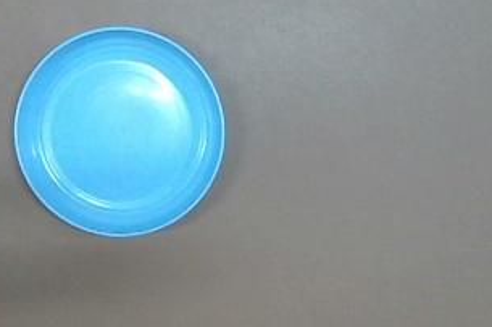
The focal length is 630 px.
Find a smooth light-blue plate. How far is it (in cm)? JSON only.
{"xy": [120, 129], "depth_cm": 59.9}
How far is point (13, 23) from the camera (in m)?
0.595
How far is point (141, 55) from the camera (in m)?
0.591
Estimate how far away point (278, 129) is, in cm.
61.0
